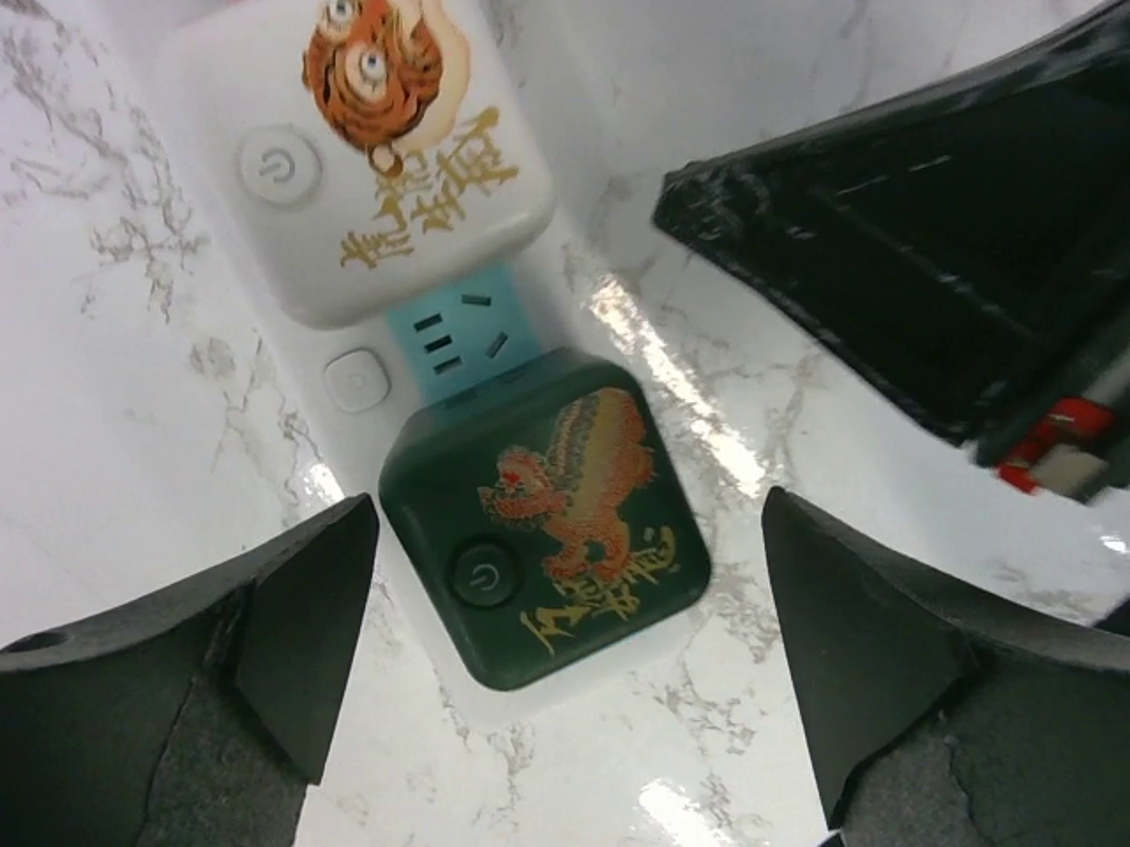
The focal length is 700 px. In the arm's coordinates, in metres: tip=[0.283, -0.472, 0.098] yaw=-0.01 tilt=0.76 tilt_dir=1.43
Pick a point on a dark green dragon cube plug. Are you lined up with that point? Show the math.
Dark green dragon cube plug: pixel (535, 502)
Going straight down, the gripper lands at: (567, 512)
Gap right in the picture ≈ -0.007 m
Gap up in the picture ≈ 0.006 m
Picture right, in the arm's axes = (cos(yaw), sin(yaw)) = (cos(-0.01), sin(-0.01)) = (1.000, -0.010)
Picture up, in the arm's axes = (-sin(yaw), cos(yaw)) = (0.010, 1.000)
Move = gap right × picture right + gap up × picture up = -0.007 × (1.000, -0.010) + 0.006 × (0.010, 1.000) = (-0.007, 0.006) m
New position = tip + move = (0.283, -0.472) + (-0.007, 0.006) = (0.276, -0.466) m
Distance to move = √((-0.007)² + 0.006²) = 0.009 m
Lined up (within 0.02 m)? 0.009 < 0.02, so yes
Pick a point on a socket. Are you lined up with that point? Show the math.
Socket: pixel (465, 334)
Going straight down, the gripper lands at: (567, 512)
Gap right in the picture ≈ -0.022 m
Gap up in the picture ≈ 0.039 m
Picture right, in the arm's axes = (cos(yaw), sin(yaw)) = (cos(-0.01), sin(-0.01)) = (1.000, -0.010)
Picture up, in the arm's axes = (-sin(yaw), cos(yaw)) = (0.010, 1.000)
Move = gap right × picture right + gap up × picture up = -0.022 × (1.000, -0.010) + 0.039 × (0.010, 1.000) = (-0.022, 0.039) m
New position = tip + move = (0.283, -0.472) + (-0.022, 0.039) = (0.261, -0.433) m
Distance to move = √((-0.022)² + 0.039²) = 0.045 m
Lined up (within 0.02 m)? 0.045 ≥ 0.02, so no
